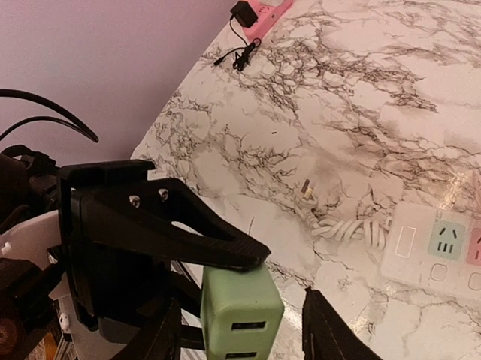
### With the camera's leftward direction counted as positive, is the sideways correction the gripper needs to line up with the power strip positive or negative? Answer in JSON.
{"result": "negative"}

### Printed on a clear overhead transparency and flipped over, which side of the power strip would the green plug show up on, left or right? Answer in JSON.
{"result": "right"}

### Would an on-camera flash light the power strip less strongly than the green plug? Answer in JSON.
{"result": "yes"}

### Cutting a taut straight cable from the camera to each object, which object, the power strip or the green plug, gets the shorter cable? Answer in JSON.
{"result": "the green plug"}

